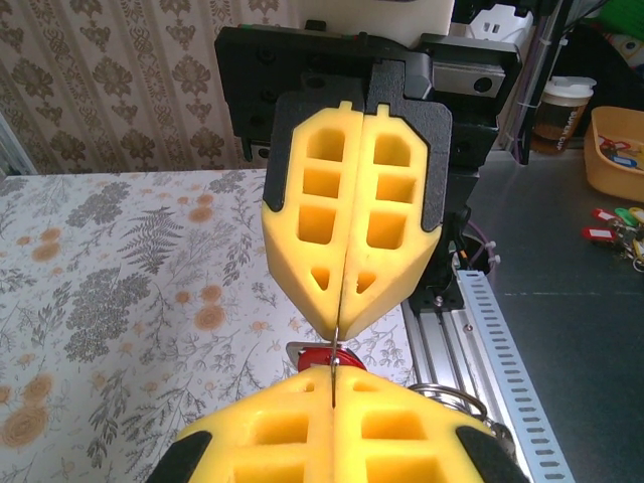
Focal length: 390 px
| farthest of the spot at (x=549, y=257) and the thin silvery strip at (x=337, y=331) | spot at (x=549, y=257) |
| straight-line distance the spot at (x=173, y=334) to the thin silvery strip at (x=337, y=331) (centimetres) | 45.1 |
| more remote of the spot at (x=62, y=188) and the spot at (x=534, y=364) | spot at (x=62, y=188) |
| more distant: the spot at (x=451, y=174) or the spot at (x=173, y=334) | spot at (x=173, y=334) |
